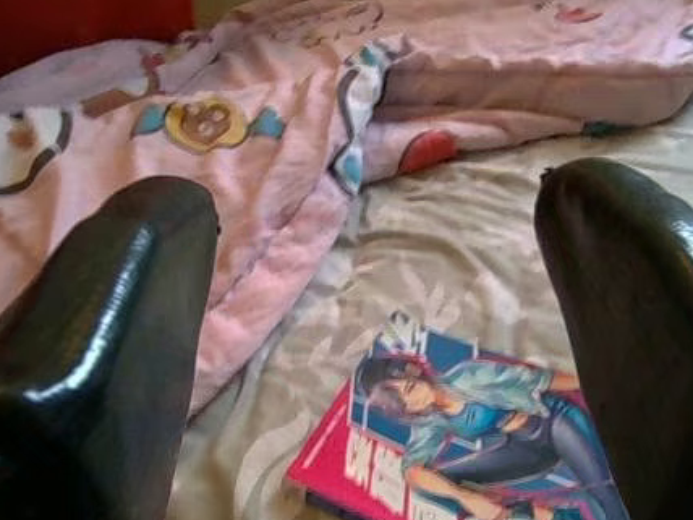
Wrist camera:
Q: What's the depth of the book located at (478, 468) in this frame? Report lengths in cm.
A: 35.3 cm
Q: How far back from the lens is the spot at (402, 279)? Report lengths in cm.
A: 49.2 cm
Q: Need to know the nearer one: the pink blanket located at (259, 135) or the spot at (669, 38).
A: the pink blanket located at (259, 135)
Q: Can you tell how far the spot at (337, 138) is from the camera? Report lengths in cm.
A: 54.2 cm
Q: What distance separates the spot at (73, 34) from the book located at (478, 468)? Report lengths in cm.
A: 65.2 cm
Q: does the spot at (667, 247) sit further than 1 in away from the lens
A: yes
